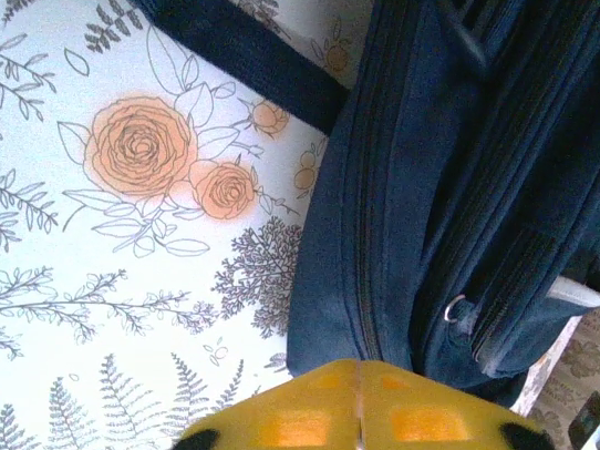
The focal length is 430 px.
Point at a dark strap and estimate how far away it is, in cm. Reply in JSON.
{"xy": [215, 38], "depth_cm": 16.7}
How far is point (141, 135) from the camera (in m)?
0.16
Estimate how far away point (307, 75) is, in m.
0.20
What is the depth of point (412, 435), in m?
0.07
